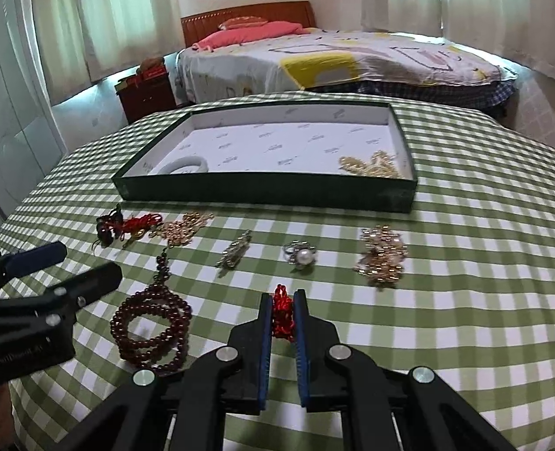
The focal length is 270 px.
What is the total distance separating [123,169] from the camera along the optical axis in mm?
299

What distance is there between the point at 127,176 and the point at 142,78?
6.835 ft

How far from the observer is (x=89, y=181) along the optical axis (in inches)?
15.05

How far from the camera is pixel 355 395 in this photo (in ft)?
0.18

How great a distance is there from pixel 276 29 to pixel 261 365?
245.1 centimetres

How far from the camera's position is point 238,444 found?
104mm

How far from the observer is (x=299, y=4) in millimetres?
2160

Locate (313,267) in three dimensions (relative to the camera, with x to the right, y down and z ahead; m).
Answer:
(0.026, 0.030, 0.192)

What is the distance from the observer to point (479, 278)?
0.517ft

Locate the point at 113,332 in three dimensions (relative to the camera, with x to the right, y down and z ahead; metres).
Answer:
(-0.120, 0.077, 0.159)

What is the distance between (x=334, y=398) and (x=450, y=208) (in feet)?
0.74

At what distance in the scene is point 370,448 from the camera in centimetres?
3.8

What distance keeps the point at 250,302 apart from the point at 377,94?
72.3cm

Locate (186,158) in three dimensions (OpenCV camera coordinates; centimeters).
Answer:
(-12.1, -8.9, 33.5)

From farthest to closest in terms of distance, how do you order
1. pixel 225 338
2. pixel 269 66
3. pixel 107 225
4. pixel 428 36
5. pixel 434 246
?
pixel 428 36 → pixel 269 66 → pixel 107 225 → pixel 434 246 → pixel 225 338

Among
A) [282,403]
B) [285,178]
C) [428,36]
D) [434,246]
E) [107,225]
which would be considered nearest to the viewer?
[282,403]

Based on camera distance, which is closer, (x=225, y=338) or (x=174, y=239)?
(x=225, y=338)

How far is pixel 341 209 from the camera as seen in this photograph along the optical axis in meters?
0.23

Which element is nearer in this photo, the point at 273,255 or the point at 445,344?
the point at 445,344

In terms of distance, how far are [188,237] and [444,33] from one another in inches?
77.43

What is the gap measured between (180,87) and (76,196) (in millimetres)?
2319

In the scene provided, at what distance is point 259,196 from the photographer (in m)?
0.25

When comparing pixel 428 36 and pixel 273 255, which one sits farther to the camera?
pixel 428 36
